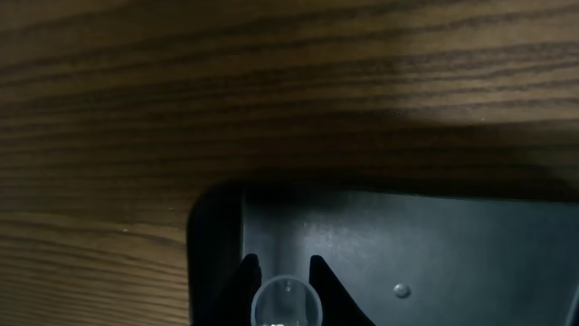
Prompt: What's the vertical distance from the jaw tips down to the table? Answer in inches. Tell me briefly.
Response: The tips are 2.0 in up.

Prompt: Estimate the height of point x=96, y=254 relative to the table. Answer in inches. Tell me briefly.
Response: Its height is 0.0 in.

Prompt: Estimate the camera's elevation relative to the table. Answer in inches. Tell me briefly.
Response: It's 5.4 in up.

